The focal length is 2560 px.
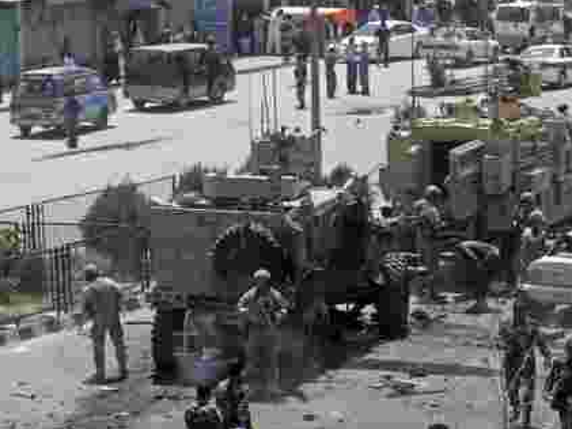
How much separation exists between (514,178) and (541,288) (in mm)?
3121

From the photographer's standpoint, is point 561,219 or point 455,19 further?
point 455,19

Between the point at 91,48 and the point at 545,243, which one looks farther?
the point at 91,48

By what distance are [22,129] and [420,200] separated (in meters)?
21.5

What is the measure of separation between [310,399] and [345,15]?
44.1m

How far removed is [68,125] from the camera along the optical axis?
163ft

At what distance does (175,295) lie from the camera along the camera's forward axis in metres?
28.1

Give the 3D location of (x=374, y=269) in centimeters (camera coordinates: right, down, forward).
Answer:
(101, 63, 2937)

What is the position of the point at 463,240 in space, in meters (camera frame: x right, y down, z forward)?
(2.23, 0.33, 32.12)

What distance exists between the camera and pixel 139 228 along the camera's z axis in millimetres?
32720

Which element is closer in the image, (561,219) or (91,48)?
(561,219)

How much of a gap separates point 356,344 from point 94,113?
2443 cm

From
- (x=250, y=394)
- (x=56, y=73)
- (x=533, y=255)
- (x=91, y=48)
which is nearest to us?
(x=250, y=394)

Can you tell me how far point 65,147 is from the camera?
50343 mm

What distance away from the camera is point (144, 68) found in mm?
57290

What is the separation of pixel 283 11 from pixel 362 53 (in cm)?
1127

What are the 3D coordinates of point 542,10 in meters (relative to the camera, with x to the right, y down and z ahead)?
(7.28, -5.80, 72.61)

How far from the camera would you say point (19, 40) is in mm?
63795

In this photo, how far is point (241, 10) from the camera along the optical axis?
7355cm

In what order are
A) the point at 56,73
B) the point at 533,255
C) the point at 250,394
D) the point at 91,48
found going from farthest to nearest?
the point at 91,48
the point at 56,73
the point at 533,255
the point at 250,394

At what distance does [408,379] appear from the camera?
2742 cm

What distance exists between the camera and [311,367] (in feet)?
92.5

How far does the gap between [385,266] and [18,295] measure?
515 cm
